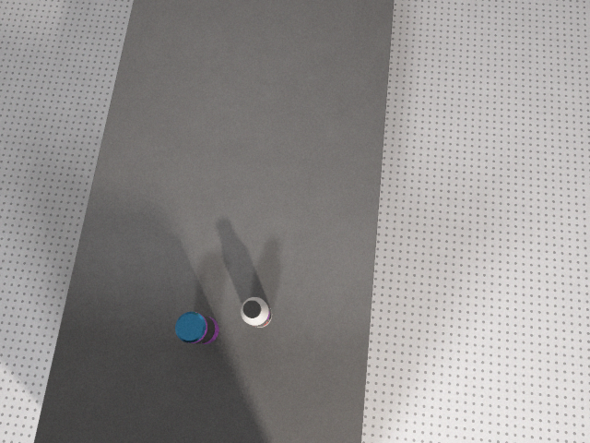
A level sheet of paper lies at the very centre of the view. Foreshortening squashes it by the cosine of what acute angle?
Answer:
~15°
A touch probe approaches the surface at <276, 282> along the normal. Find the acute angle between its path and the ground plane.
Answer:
~90°
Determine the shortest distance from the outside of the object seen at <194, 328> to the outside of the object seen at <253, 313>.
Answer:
~5.8cm
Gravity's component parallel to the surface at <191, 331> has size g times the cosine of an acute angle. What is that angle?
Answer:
~90°
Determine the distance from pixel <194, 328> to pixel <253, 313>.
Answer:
~10.4cm
